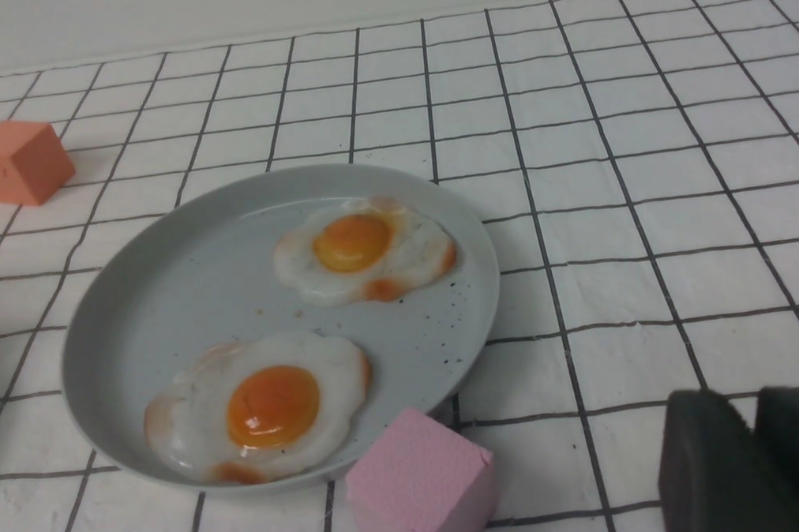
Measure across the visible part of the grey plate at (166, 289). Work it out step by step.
Physical size ~ 18.4 cm
Opposite edges: (103, 453), (458, 196)
Size in the image = sqrt((458 - 103)**2 + (453 - 196)**2) = 438 px
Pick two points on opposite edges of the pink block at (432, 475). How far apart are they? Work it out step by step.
Physical size ~ 4.5 cm
Opposite edges: (346, 475), (496, 475)
Size in the image = 496 - 346 = 150 px
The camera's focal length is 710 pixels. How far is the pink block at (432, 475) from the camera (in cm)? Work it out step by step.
Distance from the camera = focal length * physical size / size in the image = 710 * 4.5 / 150 = 21.3 cm
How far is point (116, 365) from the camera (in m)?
0.308
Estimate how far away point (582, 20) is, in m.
0.490
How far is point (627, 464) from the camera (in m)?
0.245
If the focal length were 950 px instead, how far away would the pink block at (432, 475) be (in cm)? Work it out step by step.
Distance from the camera = focal length * physical size / size in the image = 950 * 4.5 / 150 = 28.5 cm
